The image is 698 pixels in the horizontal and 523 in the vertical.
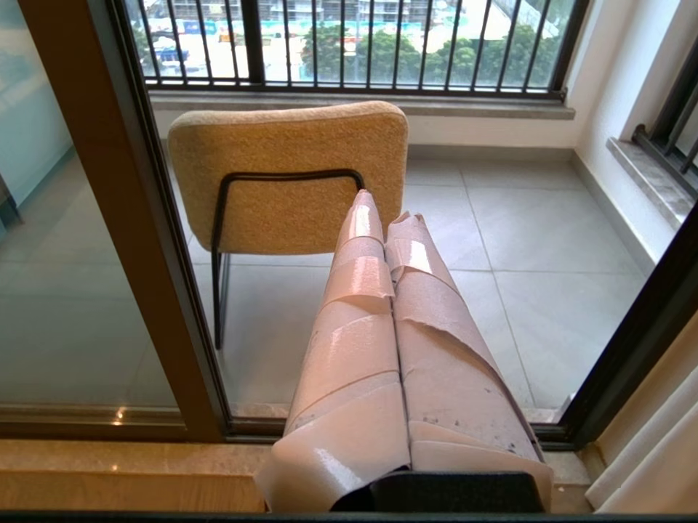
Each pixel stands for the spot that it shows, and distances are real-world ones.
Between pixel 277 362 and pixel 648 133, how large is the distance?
5.553 ft

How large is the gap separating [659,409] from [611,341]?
169 mm

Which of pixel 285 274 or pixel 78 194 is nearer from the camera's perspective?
pixel 78 194

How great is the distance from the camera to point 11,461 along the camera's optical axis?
3.556 ft

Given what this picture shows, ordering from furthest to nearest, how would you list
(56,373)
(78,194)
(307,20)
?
(307,20) > (56,373) > (78,194)

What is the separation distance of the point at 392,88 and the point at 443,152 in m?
0.385

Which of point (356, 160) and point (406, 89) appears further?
point (406, 89)

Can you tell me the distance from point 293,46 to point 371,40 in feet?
1.137

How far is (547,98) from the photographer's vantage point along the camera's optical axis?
7.242 feet

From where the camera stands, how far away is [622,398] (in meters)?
1.005

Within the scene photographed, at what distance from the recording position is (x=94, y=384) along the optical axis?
1.033 meters

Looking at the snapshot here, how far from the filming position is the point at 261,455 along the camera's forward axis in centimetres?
113.0

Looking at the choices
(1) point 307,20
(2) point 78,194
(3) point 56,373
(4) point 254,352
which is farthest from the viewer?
(1) point 307,20

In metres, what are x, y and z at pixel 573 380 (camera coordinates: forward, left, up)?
(1.411, -0.679, -0.363)

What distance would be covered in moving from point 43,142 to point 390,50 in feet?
5.841

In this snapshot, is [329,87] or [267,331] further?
[329,87]

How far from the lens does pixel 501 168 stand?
88.02 inches

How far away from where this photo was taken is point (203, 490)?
1.064 metres

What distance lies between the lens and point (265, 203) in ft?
3.599

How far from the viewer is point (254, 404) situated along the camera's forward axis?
4.285ft

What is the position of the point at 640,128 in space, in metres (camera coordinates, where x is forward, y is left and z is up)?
(1.886, -1.171, 0.531)

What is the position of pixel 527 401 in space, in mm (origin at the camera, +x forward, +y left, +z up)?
(1346, -515, -405)

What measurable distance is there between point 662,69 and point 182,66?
1969 mm
